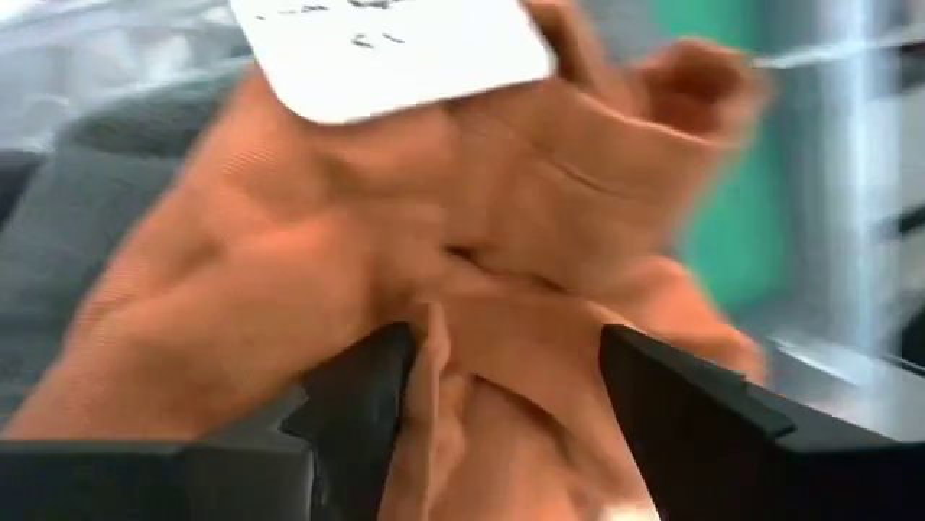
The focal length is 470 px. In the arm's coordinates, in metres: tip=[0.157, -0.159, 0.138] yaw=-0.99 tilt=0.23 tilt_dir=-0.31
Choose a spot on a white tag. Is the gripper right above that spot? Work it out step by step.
White tag: pixel (390, 52)
Spot straight below the gripper: (514, 342)
Gap right in the picture: about -0.027 m
Gap up in the picture: about 0.062 m
Picture right, in the arm's axes = (cos(yaw), sin(yaw)) = (cos(-0.99), sin(-0.99)) = (0.549, -0.836)
Picture up, in the arm's axes = (-sin(yaw), cos(yaw)) = (0.836, 0.549)
Move = gap right * picture right + gap up * picture up = -0.027 * (0.549, -0.836) + 0.062 * (0.836, 0.549) = (0.037, 0.057) m
Target = tip + move = (0.157, -0.159) + (0.037, 0.057) = (0.194, -0.102) m
Length of the move = sqrt(0.037^2 + 0.057^2) = 0.068 m
Lined up (within 0.02 m)? 0.068 >= 0.02, so no
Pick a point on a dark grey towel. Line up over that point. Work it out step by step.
Dark grey towel: pixel (87, 217)
Spot straight below the gripper: (514, 342)
Gap right in the picture: about -0.105 m
Gap up in the picture: about 0.028 m
Picture right, in the arm's axes = (cos(yaw), sin(yaw)) = (cos(-0.99), sin(-0.99)) = (0.549, -0.836)
Picture up, in the arm's axes = (-sin(yaw), cos(yaw)) = (0.836, 0.549)
Move = gap right * picture right + gap up * picture up = -0.105 * (0.549, -0.836) + 0.028 * (0.836, 0.549) = (-0.034, 0.103) m
Target = tip + move = (0.157, -0.159) + (-0.034, 0.103) = (0.123, -0.056) m
Length of the move = sqrt((-0.034)^2 + 0.103^2) = 0.108 m
Lined up before the move (within 0.02 m)? 0.108 >= 0.02, so no
